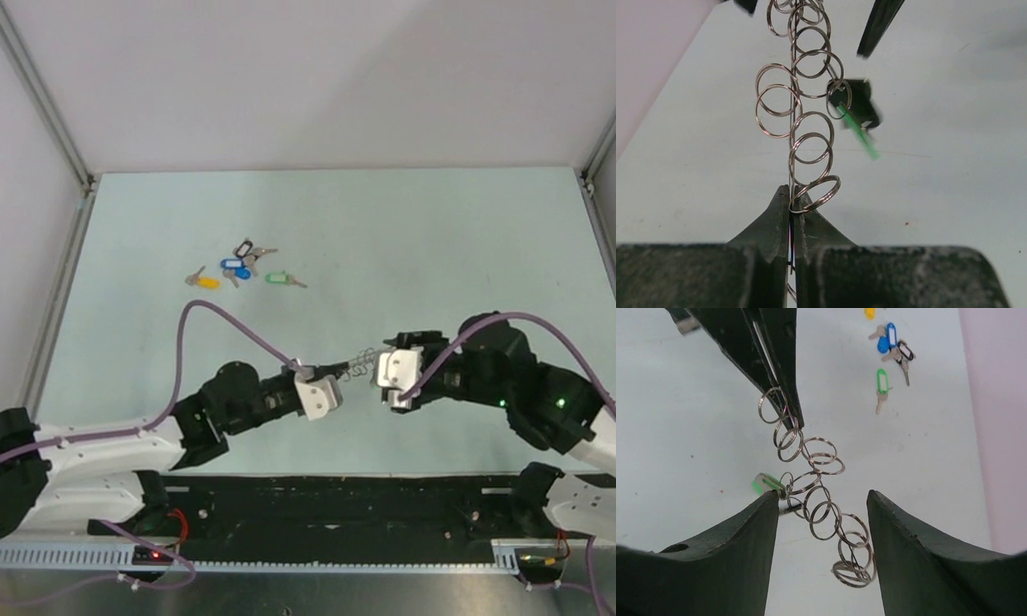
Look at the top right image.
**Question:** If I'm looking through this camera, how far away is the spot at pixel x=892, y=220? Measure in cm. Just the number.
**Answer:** 28.7

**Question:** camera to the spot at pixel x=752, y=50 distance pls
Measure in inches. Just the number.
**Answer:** 22.2

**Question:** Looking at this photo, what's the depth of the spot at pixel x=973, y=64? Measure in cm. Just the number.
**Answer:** 33.8

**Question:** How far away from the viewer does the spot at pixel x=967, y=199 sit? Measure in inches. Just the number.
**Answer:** 10.6

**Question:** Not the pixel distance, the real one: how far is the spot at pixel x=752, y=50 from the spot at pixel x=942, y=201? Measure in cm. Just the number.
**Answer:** 45.0

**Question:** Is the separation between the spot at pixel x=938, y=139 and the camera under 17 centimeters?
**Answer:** No

